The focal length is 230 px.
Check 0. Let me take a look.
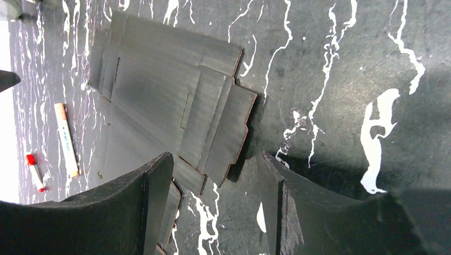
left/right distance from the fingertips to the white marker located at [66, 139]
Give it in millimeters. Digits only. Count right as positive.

-242

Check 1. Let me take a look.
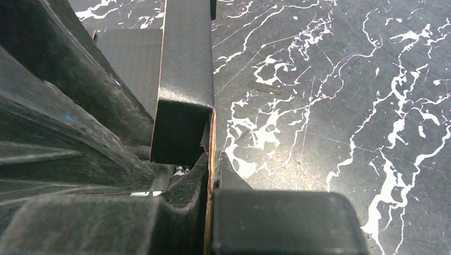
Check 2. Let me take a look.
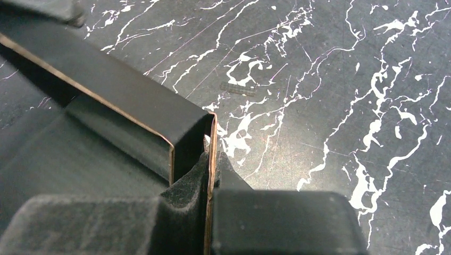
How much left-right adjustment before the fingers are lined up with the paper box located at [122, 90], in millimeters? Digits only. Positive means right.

-37

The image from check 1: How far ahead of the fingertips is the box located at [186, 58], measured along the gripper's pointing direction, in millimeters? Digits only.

13

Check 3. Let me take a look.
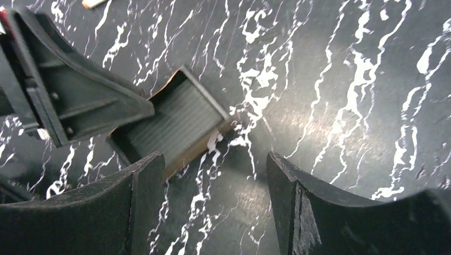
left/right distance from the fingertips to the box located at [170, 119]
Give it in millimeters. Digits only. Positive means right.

-61

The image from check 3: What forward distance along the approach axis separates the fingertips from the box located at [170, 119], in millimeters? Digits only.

117

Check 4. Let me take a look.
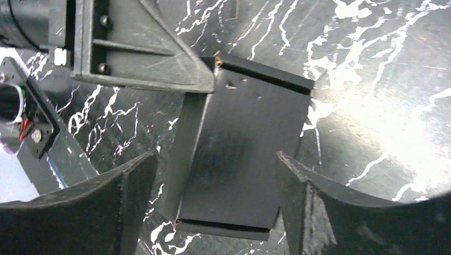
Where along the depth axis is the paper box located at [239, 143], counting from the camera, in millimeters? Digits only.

174

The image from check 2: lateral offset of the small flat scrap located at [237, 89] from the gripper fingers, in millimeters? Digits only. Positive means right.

+19

